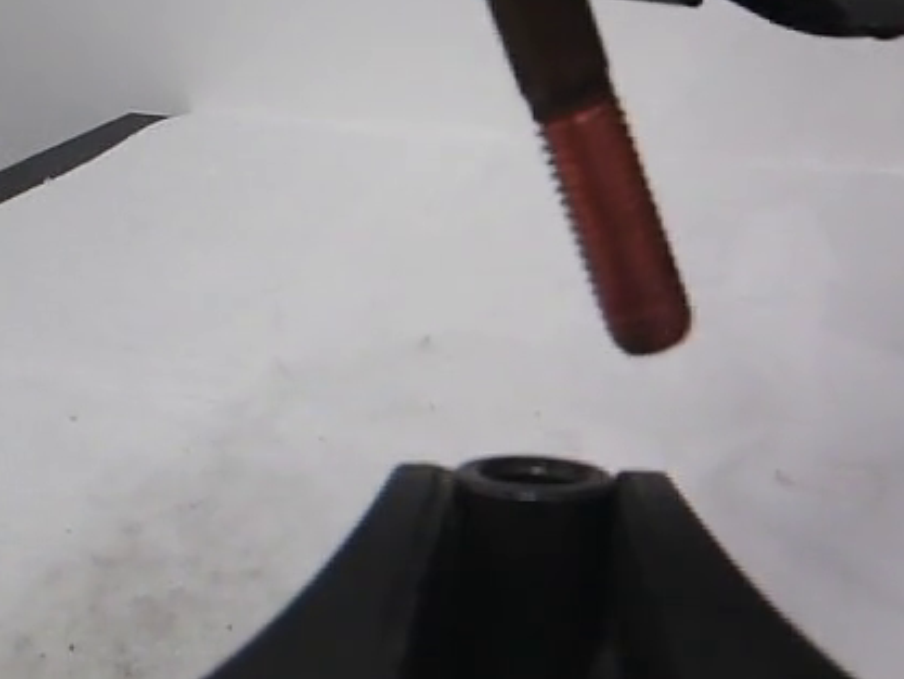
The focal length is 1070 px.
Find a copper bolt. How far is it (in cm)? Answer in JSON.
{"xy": [608, 200], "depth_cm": 11.1}
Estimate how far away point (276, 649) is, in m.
0.079
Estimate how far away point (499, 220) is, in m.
0.653
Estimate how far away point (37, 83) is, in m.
0.913
